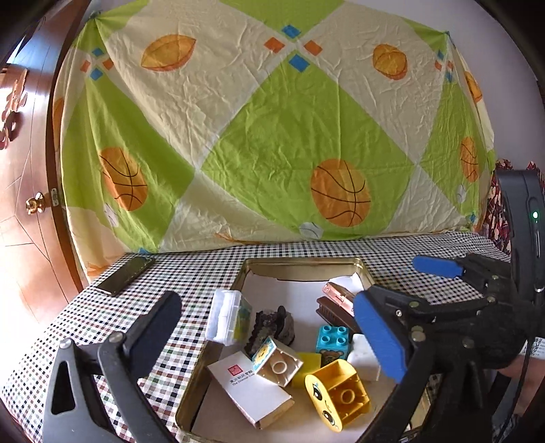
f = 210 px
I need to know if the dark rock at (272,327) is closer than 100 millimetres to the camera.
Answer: no
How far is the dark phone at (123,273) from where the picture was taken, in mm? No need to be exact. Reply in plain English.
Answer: Close to 377 millimetres.
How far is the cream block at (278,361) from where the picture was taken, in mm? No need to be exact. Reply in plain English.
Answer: Estimated at 151 millimetres.
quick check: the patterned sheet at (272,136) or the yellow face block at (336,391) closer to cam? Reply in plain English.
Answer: The closer one is the yellow face block.
